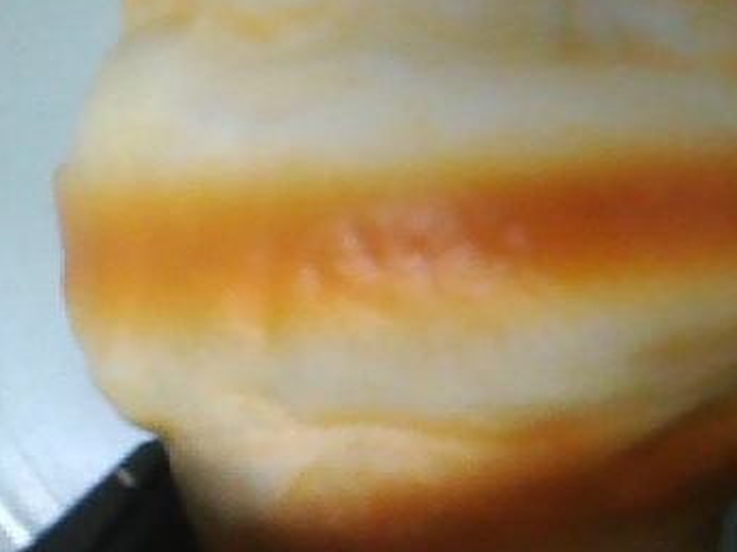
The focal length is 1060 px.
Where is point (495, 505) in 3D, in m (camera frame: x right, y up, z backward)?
(0.010, -0.018, -0.086)

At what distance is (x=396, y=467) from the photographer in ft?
0.281

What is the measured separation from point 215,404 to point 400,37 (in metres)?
0.034

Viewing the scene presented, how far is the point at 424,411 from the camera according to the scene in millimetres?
83

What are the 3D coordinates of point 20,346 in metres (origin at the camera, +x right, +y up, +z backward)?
(-0.043, -0.009, -0.137)

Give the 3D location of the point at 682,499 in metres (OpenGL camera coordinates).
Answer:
(0.027, -0.019, -0.092)

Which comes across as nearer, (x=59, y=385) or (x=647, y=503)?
(x=647, y=503)

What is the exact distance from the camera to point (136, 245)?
9.0 cm

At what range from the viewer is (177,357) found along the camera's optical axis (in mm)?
88

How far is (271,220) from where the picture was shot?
8.3 cm

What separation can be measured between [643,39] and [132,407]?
0.176 feet

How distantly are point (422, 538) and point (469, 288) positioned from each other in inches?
0.88

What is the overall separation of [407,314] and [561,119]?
0.019 m

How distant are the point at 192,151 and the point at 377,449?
0.093ft

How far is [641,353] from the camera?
0.080 metres

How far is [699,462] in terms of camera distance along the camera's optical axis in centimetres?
9.0

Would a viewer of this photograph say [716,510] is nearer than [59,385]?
Yes

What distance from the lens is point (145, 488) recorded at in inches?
4.21

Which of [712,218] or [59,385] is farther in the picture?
[59,385]

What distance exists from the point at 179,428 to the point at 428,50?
3.9 cm

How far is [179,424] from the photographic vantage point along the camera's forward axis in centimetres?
9.3
